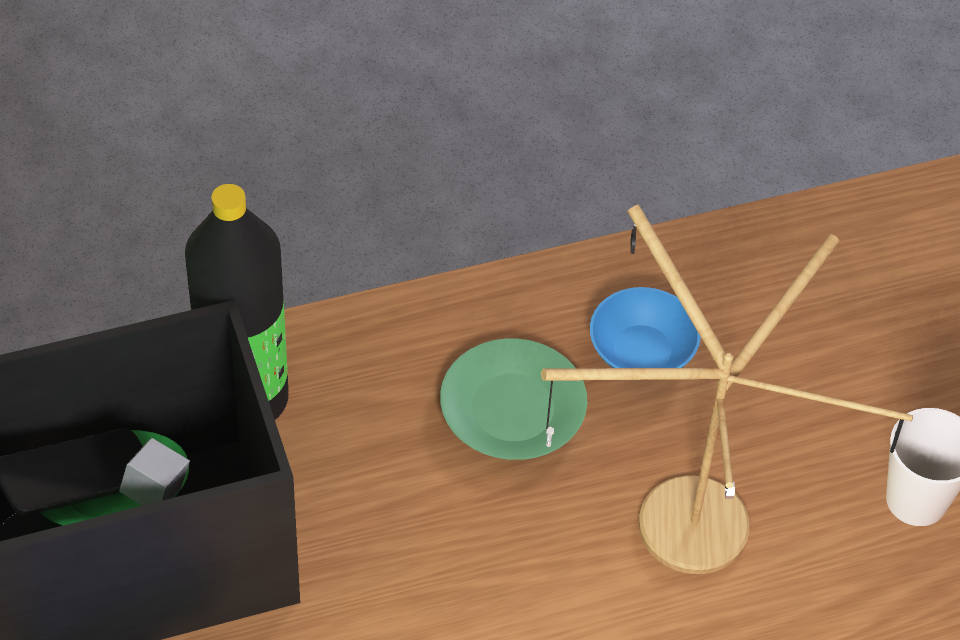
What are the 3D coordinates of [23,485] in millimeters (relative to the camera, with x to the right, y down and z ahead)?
(-405, 147, 2078)

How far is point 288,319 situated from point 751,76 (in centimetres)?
130.0

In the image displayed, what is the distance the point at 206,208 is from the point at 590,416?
111.7cm

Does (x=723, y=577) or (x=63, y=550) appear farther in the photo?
(x=723, y=577)

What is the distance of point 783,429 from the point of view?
2.34 meters

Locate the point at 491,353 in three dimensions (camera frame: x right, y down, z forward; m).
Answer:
(0.012, 0.034, 2.364)

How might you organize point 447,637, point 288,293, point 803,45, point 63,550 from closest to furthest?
point 63,550 → point 447,637 → point 288,293 → point 803,45

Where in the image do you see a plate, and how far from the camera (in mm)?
(511, 399), 2345 mm

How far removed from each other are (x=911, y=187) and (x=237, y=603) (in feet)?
2.89

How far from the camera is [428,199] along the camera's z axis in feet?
10.93

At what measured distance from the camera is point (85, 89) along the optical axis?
343.3 cm

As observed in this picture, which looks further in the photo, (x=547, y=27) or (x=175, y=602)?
(x=547, y=27)

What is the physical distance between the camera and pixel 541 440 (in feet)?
7.58

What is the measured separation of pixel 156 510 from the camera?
6.567ft

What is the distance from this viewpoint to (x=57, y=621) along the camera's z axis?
6.862 feet

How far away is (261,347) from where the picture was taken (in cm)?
221.5

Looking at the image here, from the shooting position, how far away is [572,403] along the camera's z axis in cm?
233.3

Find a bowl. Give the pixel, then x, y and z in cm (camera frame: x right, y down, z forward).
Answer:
[643, 330], at (16.8, 1.1, 240.2)

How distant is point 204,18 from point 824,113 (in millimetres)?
938
